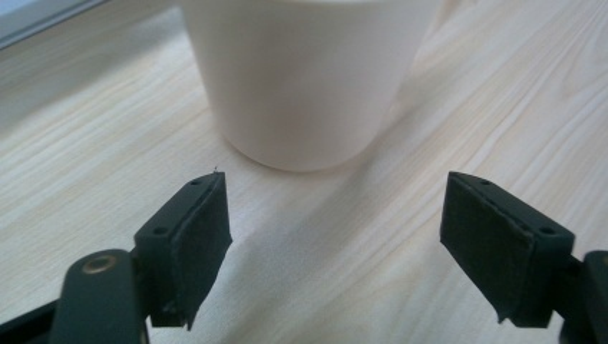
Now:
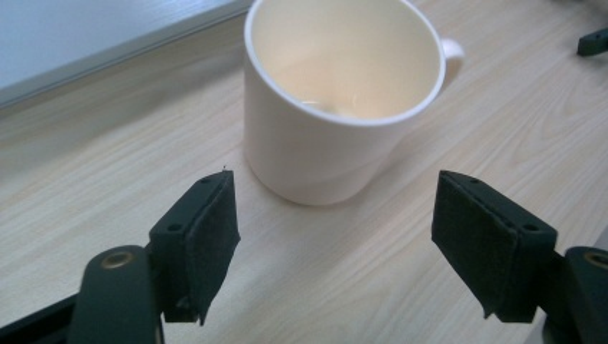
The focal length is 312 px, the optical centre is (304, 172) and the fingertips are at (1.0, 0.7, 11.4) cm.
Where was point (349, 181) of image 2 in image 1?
[348, 142]
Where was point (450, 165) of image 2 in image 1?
[481, 108]
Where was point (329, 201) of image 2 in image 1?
[328, 164]
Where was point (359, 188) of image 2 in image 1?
[364, 146]
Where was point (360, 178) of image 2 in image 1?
[362, 136]
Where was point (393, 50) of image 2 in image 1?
out of view
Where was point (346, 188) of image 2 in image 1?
[346, 149]
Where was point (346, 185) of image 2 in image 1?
[345, 146]
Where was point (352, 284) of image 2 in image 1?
[368, 269]
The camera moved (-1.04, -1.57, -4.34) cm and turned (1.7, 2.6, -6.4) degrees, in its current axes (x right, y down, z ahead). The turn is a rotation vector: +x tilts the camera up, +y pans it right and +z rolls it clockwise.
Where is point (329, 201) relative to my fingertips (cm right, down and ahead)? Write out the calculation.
Same point in image 1: (328, 164)
Lens distortion: small
Without the rotation = (328, 164) rotated by (-1.7, -2.6, 6.4) degrees = (314, 175)
Disparity in y = 175 - 201 = -26 px
Pixels from centre = 175 - 172 = 3 px
Depth = (focal length * move down - pixels from centre * move ahead) / disparity = (312 * (-1.57) - 3 * (-4.34)) / (-26) = (-489.84 - (-13.02)) / (-26) = -476.82 / (-26) = 18.3 cm
Right of the camera = (x - centre x) * depth / focal length = (329 - 304) * 18.3 / 312 = 1.5 cm
Down from the camera = (y - centre y) * depth / focal length = (201 - 172) * 18.3 / 312 = 1.7 cm
From the fingertips = (right, down, depth) - fingertips = (1.5, 1.7, 18.3) - (1.0, 0.7, 11.4) = (0.5, 1.0, 6.9) cm
Between the fingers? no
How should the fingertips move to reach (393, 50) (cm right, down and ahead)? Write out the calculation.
Same point in image 1: out of view, so can't triangulate
Estimated depth: about 15.6 cm
Right of the camera = (x - centre x) * depth / focal length = (393 - 304) * 15.6 / 312 = 4.4 cm
Down from the camera = (y - centre y) * depth / focal length = (50 - 172) * 15.6 / 312 = -6.1 cm
From the fingertips = (right, down, depth) - fingertips = (4.4, -6.1, 15.6) - (1.0, 0.7, 11.4) = (3.4, -6.8, 4.2) cm
Between the fingers? no
